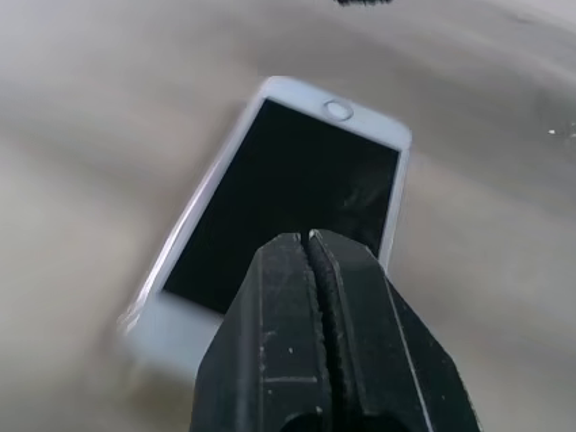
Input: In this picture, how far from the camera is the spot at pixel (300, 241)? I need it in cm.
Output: 8.6 cm
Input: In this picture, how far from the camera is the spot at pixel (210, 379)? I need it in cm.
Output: 6.2 cm
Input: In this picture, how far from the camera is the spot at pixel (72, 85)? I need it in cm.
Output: 18.5 cm
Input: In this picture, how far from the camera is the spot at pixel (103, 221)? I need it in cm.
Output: 14.8 cm
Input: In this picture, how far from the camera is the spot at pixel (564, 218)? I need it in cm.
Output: 22.0 cm
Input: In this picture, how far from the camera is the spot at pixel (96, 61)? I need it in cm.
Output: 19.9 cm
